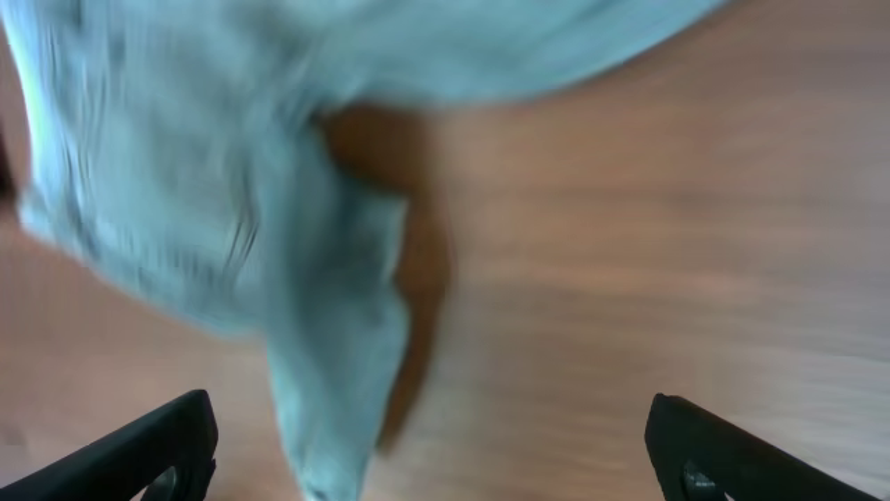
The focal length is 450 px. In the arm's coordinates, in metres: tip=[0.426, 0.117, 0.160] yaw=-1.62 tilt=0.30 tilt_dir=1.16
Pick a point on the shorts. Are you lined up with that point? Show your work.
Shorts: at (209, 166)
Where the gripper would land: (529, 219)
Gap right in the picture ≈ -0.209 m
Gap up in the picture ≈ 0.020 m
Picture right, in the arm's axes = (cos(yaw), sin(yaw)) = (cos(-1.62), sin(-1.62)) = (-0.049, -0.999)
Picture up, in the arm's axes = (-sin(yaw), cos(yaw)) = (0.999, -0.049)
Move = gap right * picture right + gap up * picture up = -0.209 * (-0.049, -0.999) + 0.020 * (0.999, -0.049) = (0.030, 0.208) m
Goal = tip + move = (0.426, 0.117) + (0.030, 0.208) = (0.456, 0.325) m
Distance to move = sqrt(0.030^2 + 0.208^2) = 0.210 m
Lined up (within 0.02 m)? 0.210 >= 0.02, so no
